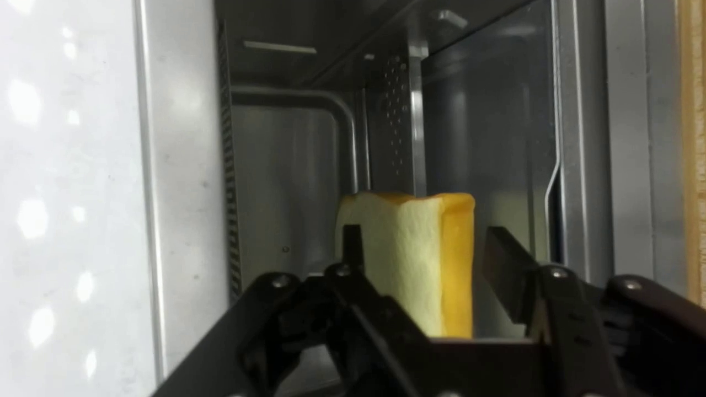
Input: How much distance separates the camera from the slice @ (x=408, y=248)? Measure in centimetres. Just the number.
Output: 22.5
Input: How far does the camera sit from point (x=674, y=179)? Measure in centimetres. Just the number.
Output: 14.8
Input: Of point (x=658, y=287) and point (x=461, y=284), which one is farther from the camera?
Output: point (x=461, y=284)
Input: Point (x=416, y=56) and point (x=449, y=208): which of them is farther from the lens?
Output: point (x=416, y=56)
Input: Point (x=227, y=244) and point (x=291, y=203): which one is nearer to the camera?
Output: point (x=227, y=244)
